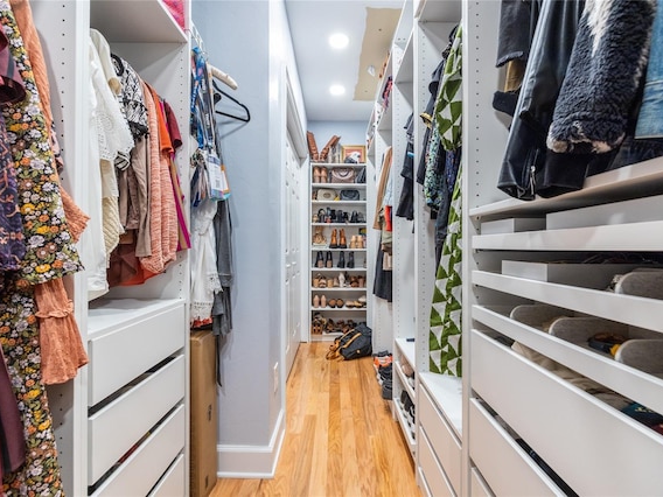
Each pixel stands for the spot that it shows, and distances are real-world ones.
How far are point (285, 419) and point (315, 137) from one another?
342 cm

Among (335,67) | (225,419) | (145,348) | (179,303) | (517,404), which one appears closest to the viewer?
(517,404)

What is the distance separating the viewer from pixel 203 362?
1.49m

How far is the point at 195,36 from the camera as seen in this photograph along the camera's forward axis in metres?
1.49

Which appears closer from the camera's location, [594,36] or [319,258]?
[594,36]

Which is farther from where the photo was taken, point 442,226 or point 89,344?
point 442,226

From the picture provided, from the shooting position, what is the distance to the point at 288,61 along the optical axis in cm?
255

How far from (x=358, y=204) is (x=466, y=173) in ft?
10.8

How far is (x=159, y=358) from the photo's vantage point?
1.09 metres

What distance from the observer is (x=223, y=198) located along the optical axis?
1.48 m

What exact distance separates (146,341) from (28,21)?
0.78 meters

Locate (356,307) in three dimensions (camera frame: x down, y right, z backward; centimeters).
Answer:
(71, 30, -418)

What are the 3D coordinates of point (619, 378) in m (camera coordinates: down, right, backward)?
(0.18, 0.39, -0.47)

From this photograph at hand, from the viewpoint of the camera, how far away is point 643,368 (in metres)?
0.49

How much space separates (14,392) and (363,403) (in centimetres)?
217

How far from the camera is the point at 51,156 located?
2.06 feet

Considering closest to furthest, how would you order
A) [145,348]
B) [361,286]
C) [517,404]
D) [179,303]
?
[517,404] < [145,348] < [179,303] < [361,286]

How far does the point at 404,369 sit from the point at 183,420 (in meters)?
1.22

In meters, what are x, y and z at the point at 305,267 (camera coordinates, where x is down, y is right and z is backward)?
(0.23, -0.31, -4.14)

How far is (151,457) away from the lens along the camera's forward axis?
1033 millimetres

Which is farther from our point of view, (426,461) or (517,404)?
(426,461)

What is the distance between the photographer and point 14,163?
593mm

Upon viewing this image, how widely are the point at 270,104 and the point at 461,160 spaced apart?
99 cm
